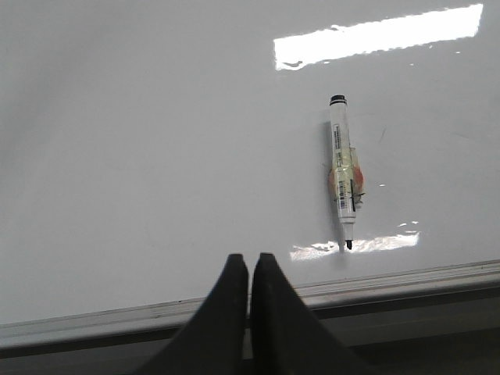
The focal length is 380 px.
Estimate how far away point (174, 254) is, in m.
0.34
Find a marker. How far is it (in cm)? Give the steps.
Pixel: (342, 168)
Edges: (339, 95), (346, 245)
Size in pixels = √((346 − 339)² + (245 − 95)²) = 150 px
Physical size ≈ 13.2 cm
Distance = focal length × physical size / size in pixels = 380 × 13.2 / 150 = 33.4 cm
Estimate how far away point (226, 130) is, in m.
0.38
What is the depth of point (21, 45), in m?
0.42
